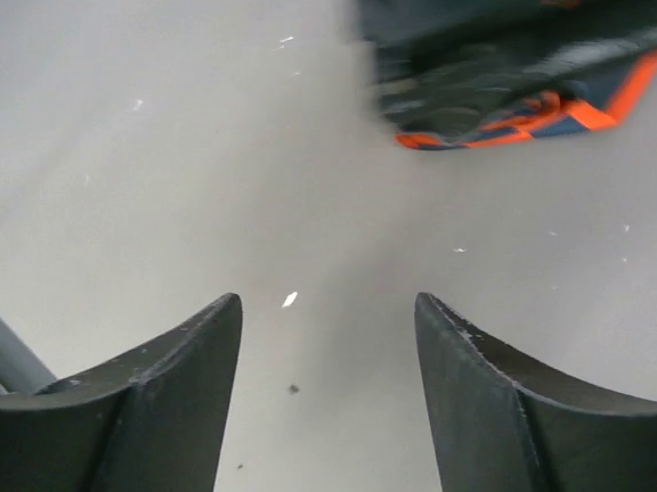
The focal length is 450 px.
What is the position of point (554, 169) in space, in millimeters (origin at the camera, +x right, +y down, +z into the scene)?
(114, -39, 223)

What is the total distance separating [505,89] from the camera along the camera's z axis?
0.500 feet

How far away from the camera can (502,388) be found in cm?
7.6

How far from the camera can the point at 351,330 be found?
0.745ft

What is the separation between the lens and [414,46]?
139 millimetres

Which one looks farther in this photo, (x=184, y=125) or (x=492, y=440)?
(x=184, y=125)

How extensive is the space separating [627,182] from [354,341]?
0.157 m

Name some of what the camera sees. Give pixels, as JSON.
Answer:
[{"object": "tie", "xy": [521, 120]}]

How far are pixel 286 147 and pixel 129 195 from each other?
0.093 meters

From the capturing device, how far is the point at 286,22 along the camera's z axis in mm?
252

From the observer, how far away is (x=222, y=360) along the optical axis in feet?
0.407

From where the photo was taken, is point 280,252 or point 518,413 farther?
point 280,252

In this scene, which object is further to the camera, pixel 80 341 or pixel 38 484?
pixel 80 341

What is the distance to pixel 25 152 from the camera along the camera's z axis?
0.265 meters

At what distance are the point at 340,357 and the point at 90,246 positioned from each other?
15.2 cm

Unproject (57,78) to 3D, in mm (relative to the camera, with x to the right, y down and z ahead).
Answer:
(-160, -100, 267)

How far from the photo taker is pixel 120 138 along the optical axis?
25.8 centimetres

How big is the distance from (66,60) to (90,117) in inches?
1.59
